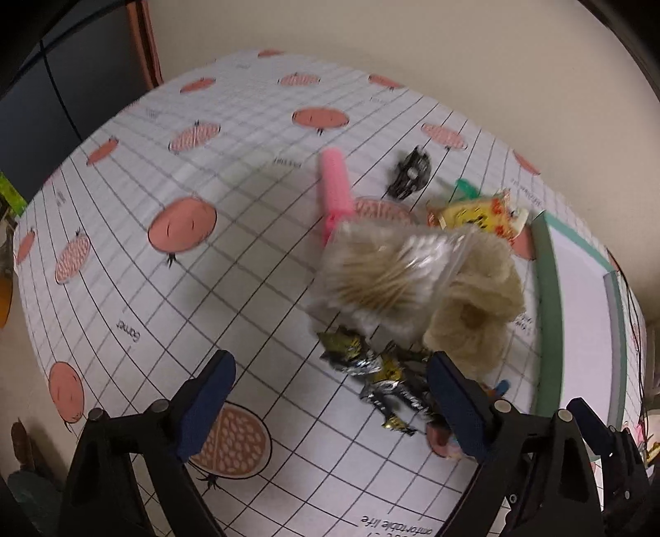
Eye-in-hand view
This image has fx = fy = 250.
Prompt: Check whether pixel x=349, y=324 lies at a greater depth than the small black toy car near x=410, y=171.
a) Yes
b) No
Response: b)

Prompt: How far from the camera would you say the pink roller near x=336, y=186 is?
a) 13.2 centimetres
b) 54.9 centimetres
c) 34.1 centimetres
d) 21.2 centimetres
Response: d)

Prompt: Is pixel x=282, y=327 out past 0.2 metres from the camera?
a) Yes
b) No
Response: b)

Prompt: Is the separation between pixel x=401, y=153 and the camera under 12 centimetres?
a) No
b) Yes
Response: a)

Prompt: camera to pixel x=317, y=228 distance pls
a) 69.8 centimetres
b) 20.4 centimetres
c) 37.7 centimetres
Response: b)

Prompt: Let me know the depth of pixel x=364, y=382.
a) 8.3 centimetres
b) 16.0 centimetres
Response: b)

